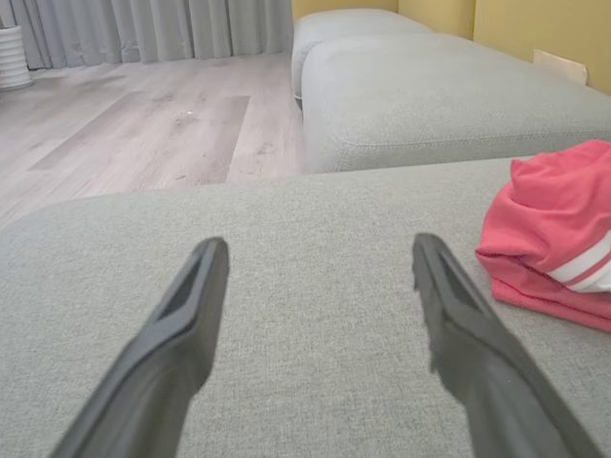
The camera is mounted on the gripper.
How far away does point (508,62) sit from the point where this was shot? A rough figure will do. Around 1.07 m.
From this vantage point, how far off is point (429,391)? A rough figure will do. Around 0.25 m.
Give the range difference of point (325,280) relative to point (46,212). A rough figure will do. Around -0.17 m.
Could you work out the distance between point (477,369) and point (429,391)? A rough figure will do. Around 0.19 m.
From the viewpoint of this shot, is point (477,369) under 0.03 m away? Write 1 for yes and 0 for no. 0
